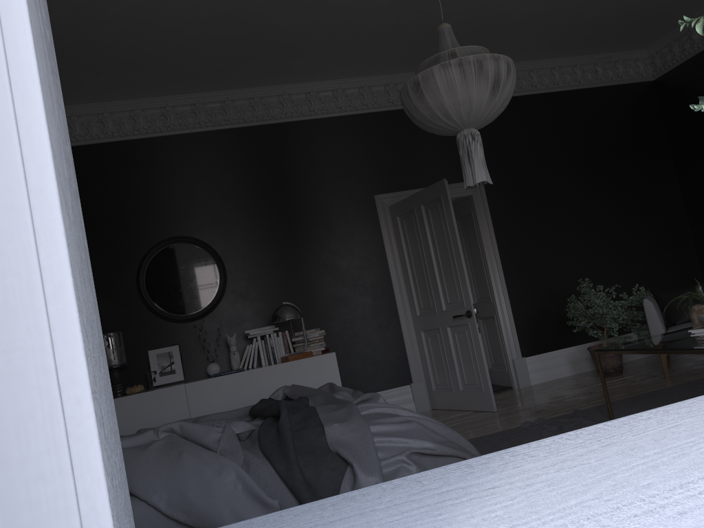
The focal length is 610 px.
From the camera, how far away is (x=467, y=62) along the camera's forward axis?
3752 mm

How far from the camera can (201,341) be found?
6.43m

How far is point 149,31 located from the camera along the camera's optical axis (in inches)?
205

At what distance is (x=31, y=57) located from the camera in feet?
1.54

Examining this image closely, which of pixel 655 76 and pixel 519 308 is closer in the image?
pixel 519 308

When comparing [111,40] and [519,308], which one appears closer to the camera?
[111,40]

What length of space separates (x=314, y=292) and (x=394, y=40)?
280 cm

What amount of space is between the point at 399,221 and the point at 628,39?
12.3 ft

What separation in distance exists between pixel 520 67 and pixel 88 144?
5.18m

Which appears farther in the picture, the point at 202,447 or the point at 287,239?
the point at 287,239

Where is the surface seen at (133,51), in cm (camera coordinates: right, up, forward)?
(-196, 202, 548)

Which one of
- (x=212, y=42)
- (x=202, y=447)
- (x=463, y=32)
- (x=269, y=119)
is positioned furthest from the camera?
(x=269, y=119)

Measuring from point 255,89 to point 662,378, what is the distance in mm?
5214

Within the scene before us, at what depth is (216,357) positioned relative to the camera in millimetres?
6163

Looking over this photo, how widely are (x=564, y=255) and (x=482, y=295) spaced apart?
112cm

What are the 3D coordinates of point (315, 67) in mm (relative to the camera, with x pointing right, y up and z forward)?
(-389, 2253, 6566)

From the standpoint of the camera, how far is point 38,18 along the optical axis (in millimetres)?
513

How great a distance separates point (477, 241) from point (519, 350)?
1408 millimetres

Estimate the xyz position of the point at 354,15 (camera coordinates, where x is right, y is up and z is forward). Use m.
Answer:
(0.02, 2.41, 5.64)

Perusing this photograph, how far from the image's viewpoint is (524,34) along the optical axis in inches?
269

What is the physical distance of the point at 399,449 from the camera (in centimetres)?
275

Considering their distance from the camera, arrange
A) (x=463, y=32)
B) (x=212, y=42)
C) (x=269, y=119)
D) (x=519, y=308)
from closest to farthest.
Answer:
(x=212, y=42), (x=463, y=32), (x=269, y=119), (x=519, y=308)

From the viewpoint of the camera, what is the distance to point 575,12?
6504mm
